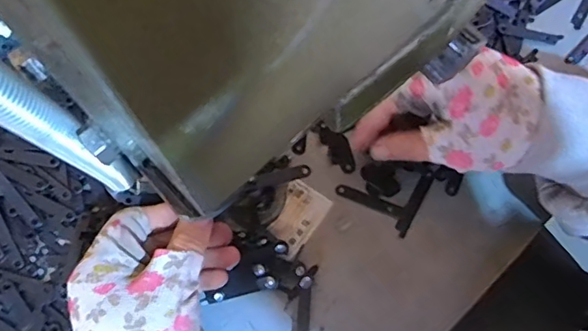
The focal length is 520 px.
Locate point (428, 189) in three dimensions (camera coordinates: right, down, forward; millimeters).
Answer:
(96, 17, 373)

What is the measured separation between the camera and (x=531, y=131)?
0.924ft

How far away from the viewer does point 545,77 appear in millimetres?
292

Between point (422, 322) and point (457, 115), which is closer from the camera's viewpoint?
point (457, 115)

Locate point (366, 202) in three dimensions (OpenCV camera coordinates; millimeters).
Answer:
(51, 26, 371)

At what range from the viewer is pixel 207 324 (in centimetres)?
34.4

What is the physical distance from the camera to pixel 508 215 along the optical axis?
14.68 inches

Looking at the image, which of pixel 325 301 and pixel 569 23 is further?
pixel 569 23

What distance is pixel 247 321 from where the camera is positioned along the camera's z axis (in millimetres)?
346

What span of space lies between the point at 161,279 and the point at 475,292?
0.676 feet

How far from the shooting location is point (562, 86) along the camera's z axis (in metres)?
0.289

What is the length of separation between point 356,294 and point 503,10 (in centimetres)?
24.8

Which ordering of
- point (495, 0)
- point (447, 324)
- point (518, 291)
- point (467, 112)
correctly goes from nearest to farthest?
1. point (467, 112)
2. point (447, 324)
3. point (495, 0)
4. point (518, 291)

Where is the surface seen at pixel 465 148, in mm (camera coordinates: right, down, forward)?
(98, -9, 296)

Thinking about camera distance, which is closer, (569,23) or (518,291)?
(569,23)

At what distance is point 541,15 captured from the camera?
1.355 feet

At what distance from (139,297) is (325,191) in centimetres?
15.5

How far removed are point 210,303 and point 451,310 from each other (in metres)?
0.160

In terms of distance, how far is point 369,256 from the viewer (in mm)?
361

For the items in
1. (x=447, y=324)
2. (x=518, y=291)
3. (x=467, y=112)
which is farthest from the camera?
(x=518, y=291)

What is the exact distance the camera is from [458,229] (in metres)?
0.365

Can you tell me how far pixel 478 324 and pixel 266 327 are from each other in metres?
0.344

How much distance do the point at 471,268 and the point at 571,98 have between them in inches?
5.14
